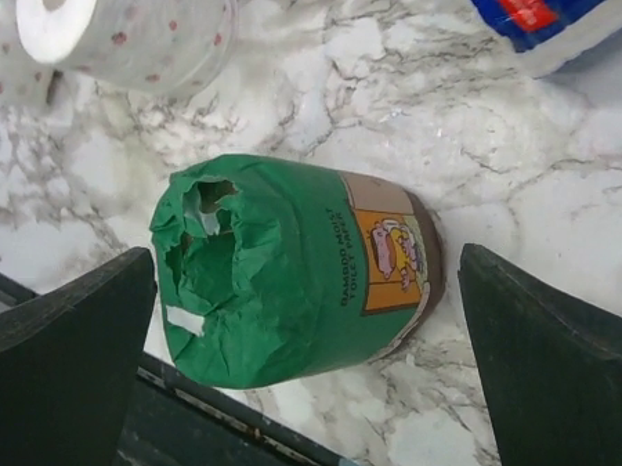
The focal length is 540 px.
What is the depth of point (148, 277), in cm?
14.1
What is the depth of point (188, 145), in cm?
43.6
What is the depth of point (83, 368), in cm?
10.3
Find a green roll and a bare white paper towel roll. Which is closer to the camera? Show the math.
Green roll: pixel (300, 268), depth ≈ 20.7 cm
Bare white paper towel roll: pixel (122, 8), depth ≈ 33.9 cm
Depths: 20.7 < 33.9
Answer: green roll
